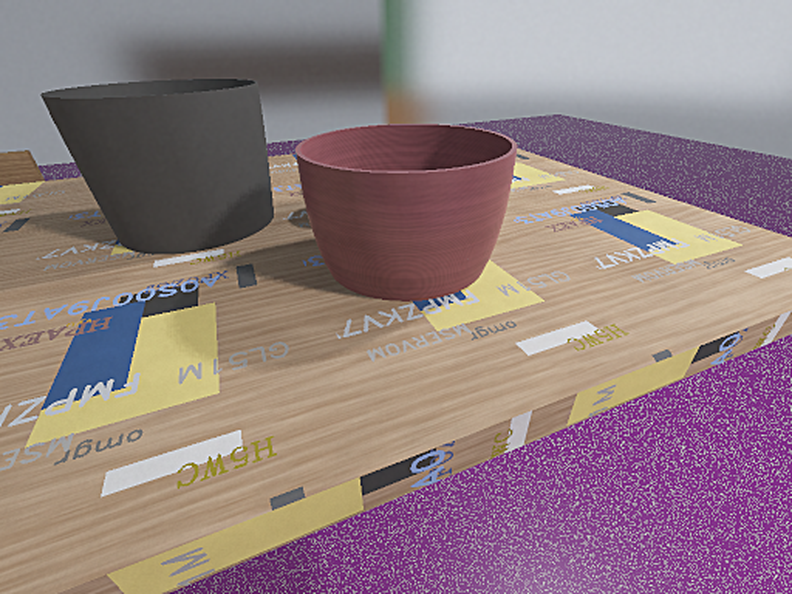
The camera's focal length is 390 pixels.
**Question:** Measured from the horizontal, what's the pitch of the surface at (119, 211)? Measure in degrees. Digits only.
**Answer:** 85

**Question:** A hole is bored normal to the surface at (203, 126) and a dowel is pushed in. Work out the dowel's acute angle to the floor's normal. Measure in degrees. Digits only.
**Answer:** 87

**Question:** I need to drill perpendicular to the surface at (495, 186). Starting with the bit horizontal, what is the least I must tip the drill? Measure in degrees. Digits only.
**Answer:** 1

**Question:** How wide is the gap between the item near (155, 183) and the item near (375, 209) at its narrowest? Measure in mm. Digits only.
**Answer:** 67

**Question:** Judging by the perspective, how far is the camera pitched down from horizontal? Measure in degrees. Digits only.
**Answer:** 33

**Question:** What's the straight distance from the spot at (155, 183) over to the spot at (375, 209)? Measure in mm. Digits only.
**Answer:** 183

